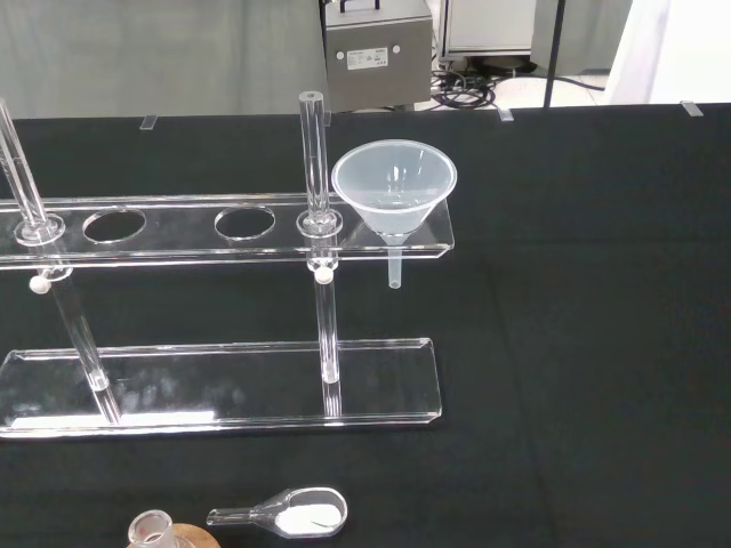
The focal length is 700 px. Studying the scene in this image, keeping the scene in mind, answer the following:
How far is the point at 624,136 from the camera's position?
996 millimetres

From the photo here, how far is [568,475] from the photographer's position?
22.35 inches

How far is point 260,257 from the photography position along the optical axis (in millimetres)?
498

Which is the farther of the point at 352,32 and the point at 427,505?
the point at 352,32

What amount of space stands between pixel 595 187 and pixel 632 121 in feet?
0.66

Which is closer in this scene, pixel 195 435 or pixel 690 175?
pixel 195 435

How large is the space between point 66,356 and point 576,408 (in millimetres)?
473

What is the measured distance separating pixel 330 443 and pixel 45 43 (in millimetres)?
1518

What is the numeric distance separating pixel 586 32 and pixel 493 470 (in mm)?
1828

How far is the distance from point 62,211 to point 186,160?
17.11 inches

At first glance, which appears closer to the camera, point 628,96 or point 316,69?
point 628,96

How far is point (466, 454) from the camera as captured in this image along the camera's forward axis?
0.58m

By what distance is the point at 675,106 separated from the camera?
3.491 ft

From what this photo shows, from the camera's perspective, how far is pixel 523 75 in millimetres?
2196

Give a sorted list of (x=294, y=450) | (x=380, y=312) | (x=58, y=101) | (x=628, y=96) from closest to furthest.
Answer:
(x=294, y=450) < (x=380, y=312) < (x=628, y=96) < (x=58, y=101)

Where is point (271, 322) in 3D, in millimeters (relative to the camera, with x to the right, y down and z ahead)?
(-98, 48, 703)

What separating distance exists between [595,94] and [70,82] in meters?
1.47

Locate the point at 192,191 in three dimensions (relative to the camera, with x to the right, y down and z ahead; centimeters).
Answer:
(-22.3, -10.7, 88.5)

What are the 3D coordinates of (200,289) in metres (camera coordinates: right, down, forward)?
(-0.179, 0.015, 0.741)

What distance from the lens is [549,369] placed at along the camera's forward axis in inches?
25.80

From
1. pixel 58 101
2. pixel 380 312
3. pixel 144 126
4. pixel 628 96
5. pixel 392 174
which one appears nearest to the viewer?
pixel 392 174

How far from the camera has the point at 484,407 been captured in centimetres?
62.1

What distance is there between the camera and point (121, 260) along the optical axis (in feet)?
1.62
